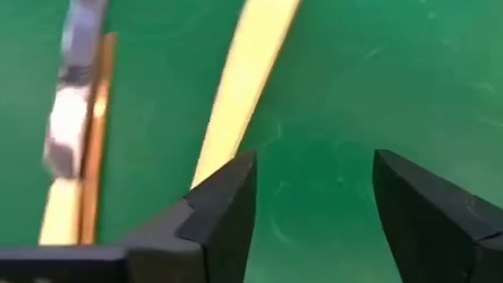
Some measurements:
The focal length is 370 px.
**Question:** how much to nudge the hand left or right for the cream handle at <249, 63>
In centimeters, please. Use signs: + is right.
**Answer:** -2.7

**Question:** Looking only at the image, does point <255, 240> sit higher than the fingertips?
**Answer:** no

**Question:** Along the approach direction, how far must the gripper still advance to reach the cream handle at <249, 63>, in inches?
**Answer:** 1.9

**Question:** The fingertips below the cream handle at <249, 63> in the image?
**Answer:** yes

